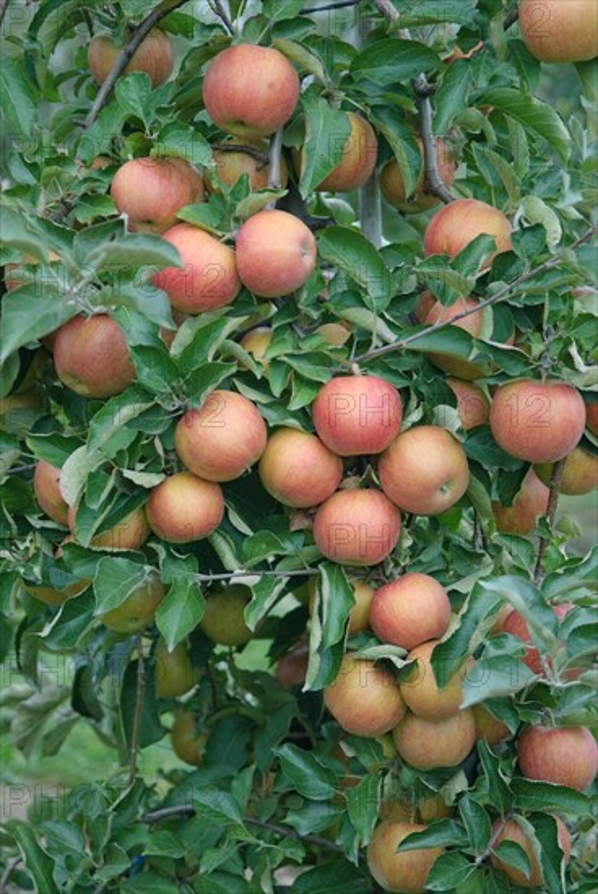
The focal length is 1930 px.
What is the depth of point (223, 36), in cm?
163.7
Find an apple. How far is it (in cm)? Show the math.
Location: (221, 436)
Edge pixels: (184, 464), (257, 410)
Size in pixels = √((257 − 184)² + (464 − 410)²) = 91 px
Physical size ≈ 7.2 cm
Depth = focal length × physical size ÷ size in pixels = 1930 × 7.2 ÷ 91 = 152.7 cm
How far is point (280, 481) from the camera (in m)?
1.552
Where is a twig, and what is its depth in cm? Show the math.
Location: (550, 514)
Edge pixels: (537, 582), (566, 457)
Size in pixels = √((566 − 537)² + (582 − 457)²) = 128 px
Physical size ≈ 10.9 cm
Depth = focal length × physical size ÷ size in pixels = 1930 × 10.9 ÷ 128 = 164.4 cm
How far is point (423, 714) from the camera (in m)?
1.560
